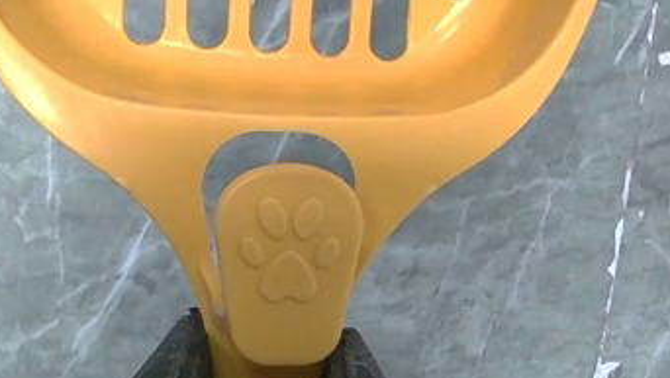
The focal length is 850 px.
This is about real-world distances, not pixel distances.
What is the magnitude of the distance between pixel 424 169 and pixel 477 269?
18.9 cm

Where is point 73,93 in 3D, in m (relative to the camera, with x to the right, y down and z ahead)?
(-0.039, -0.014, 0.126)

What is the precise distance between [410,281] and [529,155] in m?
0.066

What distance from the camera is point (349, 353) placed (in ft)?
0.415

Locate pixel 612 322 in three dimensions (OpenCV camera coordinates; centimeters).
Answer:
(10.9, 5.3, 33.3)

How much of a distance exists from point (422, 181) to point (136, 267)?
0.170 metres

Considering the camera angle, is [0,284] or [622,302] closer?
[0,284]

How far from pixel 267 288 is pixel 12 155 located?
0.175 m

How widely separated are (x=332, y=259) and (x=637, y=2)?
25.2cm

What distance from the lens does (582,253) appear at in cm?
32.9

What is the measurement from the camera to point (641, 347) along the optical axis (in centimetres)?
33.7

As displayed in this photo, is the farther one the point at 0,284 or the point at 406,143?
the point at 0,284

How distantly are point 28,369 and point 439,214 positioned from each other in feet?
0.502

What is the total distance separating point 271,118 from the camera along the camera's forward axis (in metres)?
0.136

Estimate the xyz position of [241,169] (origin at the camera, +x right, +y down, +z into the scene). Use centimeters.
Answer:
(-1.5, -0.3, 13.8)

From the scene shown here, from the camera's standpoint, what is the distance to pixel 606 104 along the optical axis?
0.330 meters

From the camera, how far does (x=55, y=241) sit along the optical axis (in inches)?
10.81

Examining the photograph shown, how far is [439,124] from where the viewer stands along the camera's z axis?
0.134 metres

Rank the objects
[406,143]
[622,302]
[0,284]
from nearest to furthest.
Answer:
[406,143] < [0,284] < [622,302]

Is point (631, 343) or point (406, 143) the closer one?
point (406, 143)

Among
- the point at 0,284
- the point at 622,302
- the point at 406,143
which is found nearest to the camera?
the point at 406,143

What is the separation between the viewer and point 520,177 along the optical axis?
1.051 ft

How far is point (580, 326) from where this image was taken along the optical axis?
1.081 ft
